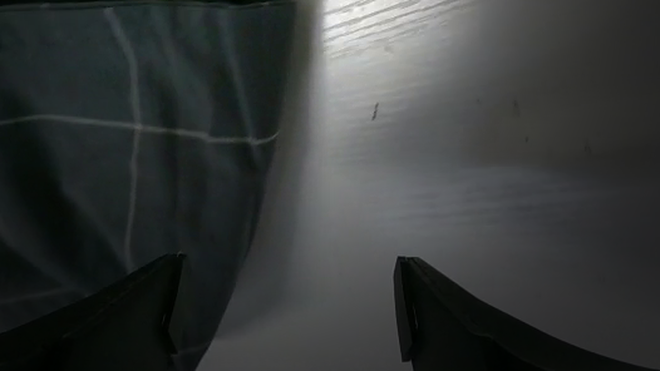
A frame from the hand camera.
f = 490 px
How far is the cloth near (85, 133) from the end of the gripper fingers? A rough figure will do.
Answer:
106 millimeters
